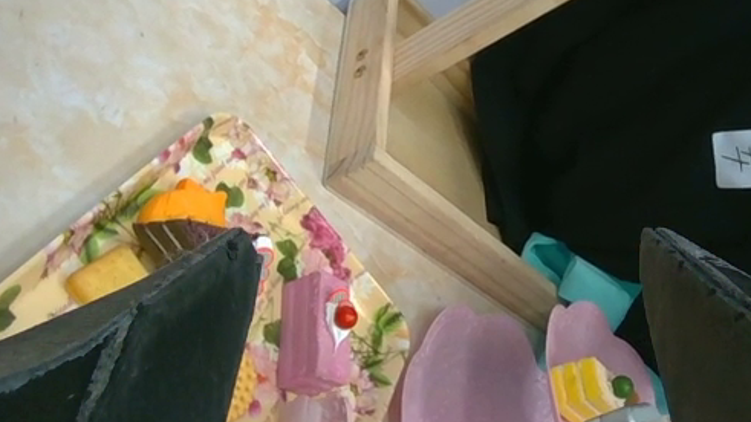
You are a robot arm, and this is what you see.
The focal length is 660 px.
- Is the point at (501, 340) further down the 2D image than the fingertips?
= Yes
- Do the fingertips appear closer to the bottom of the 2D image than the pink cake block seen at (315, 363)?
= No
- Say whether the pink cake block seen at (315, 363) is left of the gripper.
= Yes
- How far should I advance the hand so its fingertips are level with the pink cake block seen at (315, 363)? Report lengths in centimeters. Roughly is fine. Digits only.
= 7
